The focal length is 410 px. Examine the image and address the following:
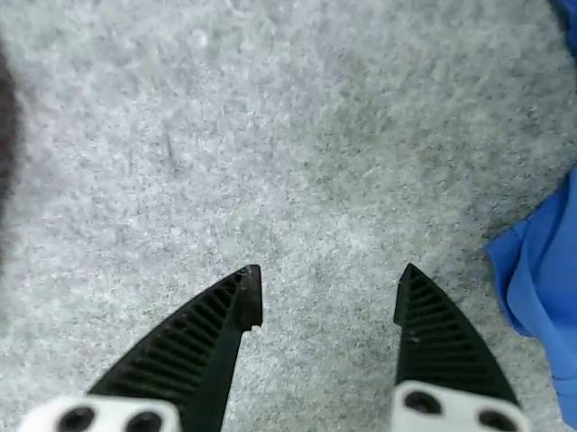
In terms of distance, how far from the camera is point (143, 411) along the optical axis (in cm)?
7.3

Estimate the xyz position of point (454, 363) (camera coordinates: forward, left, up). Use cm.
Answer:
(8.6, -3.7, -3.2)

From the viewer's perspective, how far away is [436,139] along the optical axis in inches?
6.24

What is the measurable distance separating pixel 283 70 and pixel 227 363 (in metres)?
0.101

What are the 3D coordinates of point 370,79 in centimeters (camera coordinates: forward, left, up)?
(15.1, -3.4, 4.8)

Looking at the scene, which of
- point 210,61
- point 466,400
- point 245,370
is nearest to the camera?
point 466,400

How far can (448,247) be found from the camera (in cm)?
17.5

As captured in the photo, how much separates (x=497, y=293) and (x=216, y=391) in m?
0.142

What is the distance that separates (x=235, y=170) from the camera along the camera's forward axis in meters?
0.163

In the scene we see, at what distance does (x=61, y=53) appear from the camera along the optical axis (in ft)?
0.481

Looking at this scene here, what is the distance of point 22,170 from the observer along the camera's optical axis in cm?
16.2

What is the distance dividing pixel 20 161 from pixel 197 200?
0.070 m

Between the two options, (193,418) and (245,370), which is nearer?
(193,418)

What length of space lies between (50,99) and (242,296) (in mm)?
104

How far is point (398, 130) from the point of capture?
0.157 meters

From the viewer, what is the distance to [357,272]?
17.9 centimetres

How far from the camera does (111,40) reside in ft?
0.476

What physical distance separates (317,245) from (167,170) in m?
0.069

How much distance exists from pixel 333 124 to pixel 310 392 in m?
0.131

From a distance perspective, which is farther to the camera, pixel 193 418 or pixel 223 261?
pixel 223 261

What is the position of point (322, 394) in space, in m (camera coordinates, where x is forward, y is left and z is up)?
(0.202, -0.022, -0.090)

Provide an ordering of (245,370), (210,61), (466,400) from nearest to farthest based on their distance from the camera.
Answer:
(466,400) < (210,61) < (245,370)

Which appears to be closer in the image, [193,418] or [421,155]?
[193,418]
